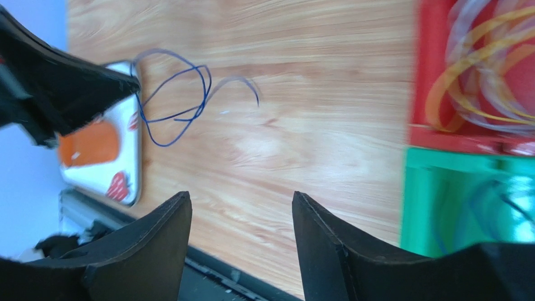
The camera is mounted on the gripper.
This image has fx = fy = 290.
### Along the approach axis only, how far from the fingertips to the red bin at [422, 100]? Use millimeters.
94 mm ahead.

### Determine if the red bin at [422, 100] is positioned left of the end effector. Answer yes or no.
No.

